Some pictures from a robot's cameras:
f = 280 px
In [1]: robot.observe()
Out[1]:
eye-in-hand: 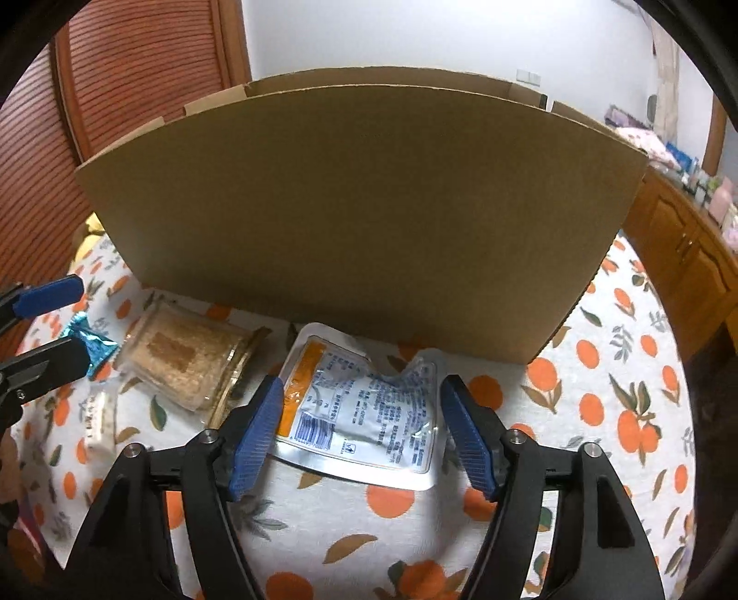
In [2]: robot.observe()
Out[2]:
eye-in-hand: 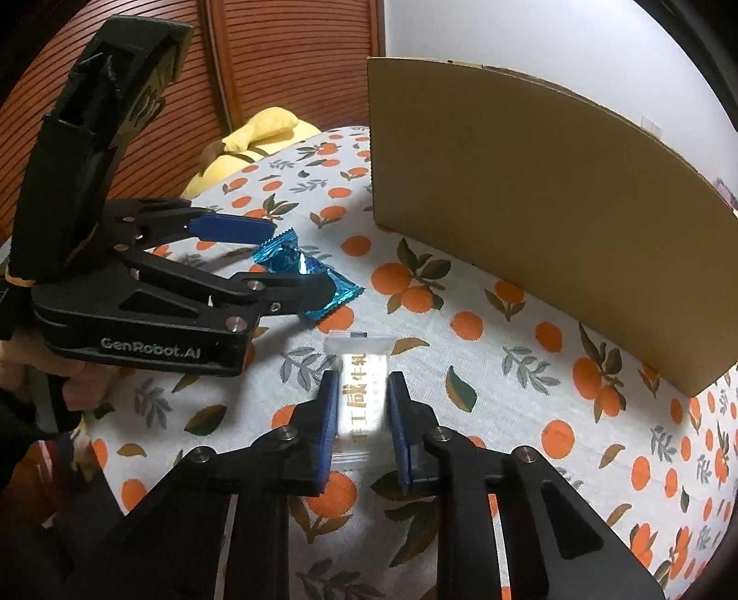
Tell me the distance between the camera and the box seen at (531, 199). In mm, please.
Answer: approx. 120 mm
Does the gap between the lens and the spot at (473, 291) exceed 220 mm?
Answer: no
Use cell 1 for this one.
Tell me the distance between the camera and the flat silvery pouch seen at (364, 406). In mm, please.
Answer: approx. 113 mm
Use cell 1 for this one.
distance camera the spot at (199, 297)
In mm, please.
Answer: approx. 178 mm
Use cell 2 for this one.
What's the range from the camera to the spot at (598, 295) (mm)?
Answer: approx. 125 mm
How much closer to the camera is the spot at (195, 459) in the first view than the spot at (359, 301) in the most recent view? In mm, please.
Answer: 102 mm
